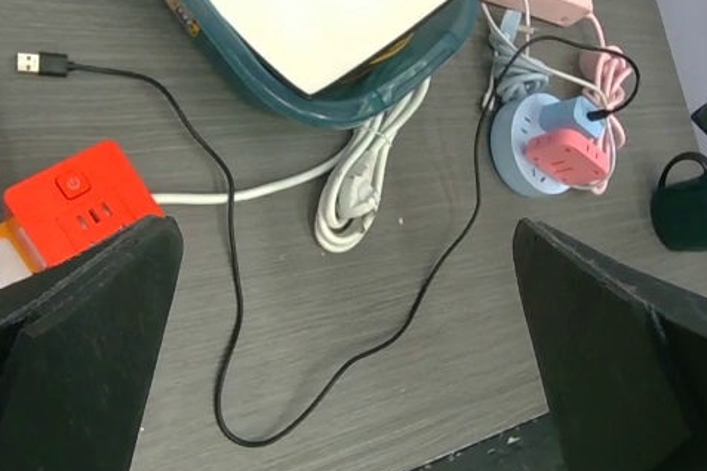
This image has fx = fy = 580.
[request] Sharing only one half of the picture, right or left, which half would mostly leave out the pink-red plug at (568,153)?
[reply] left
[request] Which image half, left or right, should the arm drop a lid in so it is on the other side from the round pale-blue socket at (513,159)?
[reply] left
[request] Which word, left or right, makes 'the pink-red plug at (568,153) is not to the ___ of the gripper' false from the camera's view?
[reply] right
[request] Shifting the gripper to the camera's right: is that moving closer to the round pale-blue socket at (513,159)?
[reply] yes
